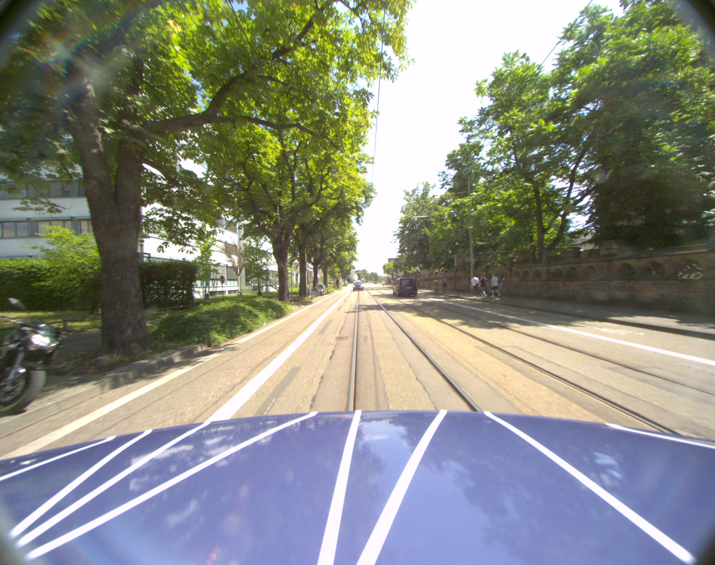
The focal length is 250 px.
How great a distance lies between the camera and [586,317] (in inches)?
376

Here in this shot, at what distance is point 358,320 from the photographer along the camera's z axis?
10.8m

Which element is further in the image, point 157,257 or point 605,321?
point 605,321

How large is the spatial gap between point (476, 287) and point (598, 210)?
8780 mm

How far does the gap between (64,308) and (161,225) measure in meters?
12.9

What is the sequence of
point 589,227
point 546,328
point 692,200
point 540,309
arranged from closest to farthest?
point 546,328 → point 540,309 → point 692,200 → point 589,227

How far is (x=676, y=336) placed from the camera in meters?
6.58

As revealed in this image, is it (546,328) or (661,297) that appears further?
(661,297)

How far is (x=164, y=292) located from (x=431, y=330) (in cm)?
1453

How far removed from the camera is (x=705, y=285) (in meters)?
7.85

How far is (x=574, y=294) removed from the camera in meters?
12.7

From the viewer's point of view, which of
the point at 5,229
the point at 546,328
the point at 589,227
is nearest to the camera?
the point at 546,328

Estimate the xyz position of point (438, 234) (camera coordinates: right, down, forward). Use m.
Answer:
(13.73, -8.80, 43.35)

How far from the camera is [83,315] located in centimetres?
1331

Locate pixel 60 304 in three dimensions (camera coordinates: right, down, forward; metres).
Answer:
(-16.76, 1.10, 14.10)

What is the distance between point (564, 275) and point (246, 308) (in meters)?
16.0

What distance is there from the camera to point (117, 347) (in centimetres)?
516

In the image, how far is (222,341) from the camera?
289 inches

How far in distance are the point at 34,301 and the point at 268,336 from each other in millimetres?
16385

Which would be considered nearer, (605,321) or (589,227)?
(605,321)

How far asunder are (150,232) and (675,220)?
27.9 meters

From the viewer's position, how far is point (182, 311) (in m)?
14.4

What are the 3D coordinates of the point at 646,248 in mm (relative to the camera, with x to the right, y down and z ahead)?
(16928, -2172, 14789)
